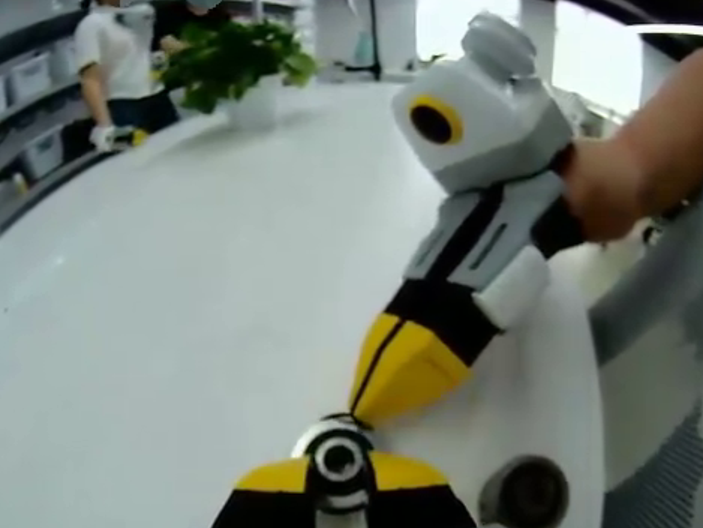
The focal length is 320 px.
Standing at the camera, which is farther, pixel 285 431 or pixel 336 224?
pixel 336 224

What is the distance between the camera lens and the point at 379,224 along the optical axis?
29.3 cm

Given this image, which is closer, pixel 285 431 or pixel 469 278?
pixel 469 278

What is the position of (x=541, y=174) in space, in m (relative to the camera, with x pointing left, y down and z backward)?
(-0.086, -0.043, -0.123)

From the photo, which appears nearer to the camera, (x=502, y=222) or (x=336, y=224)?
(x=502, y=222)

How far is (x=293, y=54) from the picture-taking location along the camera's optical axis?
1.925 ft

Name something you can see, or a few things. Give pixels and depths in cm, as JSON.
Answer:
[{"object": "small metal wheel", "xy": [341, 456], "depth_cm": 10.8}]

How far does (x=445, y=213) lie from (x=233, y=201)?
0.873 feet

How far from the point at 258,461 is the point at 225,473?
1.8cm

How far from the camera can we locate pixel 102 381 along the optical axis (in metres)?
0.157

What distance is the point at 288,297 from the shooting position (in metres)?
0.218

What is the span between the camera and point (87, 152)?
4.794ft

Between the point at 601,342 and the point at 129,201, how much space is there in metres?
0.608

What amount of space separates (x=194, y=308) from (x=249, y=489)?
16.7 centimetres

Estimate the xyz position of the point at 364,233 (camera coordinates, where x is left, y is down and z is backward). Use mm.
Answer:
(-12, -27, -282)

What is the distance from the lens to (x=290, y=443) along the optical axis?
13.4cm

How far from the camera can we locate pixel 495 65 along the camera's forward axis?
113 millimetres

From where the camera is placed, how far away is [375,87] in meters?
1.327
